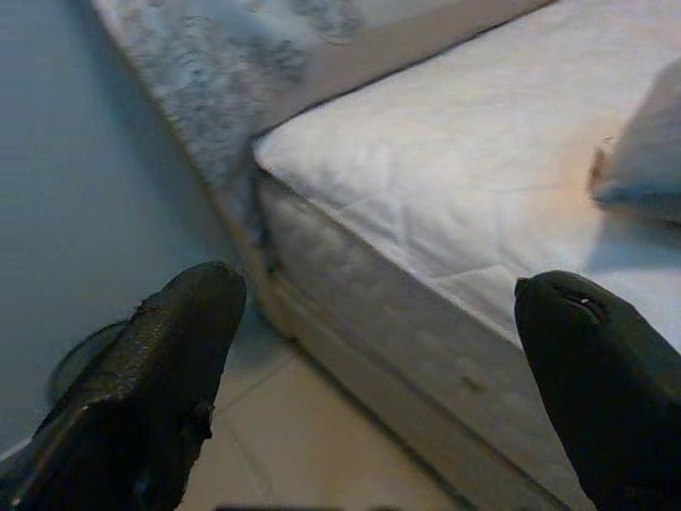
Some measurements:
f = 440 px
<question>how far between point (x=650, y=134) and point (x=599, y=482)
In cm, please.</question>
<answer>37.0 cm</answer>
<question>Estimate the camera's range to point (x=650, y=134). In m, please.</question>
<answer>0.349 m</answer>
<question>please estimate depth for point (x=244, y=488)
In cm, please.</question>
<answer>88.6 cm</answer>
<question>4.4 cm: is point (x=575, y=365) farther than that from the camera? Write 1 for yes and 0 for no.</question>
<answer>1</answer>
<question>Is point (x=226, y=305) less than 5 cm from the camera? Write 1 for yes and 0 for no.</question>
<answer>0</answer>
